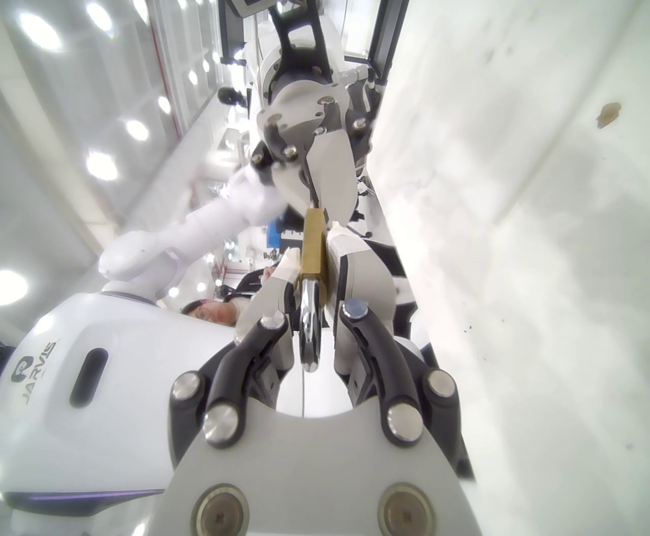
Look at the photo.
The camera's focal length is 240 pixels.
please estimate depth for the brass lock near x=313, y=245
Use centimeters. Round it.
11
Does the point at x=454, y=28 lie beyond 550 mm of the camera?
no
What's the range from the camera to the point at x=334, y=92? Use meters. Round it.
0.18
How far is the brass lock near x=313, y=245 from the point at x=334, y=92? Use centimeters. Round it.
13
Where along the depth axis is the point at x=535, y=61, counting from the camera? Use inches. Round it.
6
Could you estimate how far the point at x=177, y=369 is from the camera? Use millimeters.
316
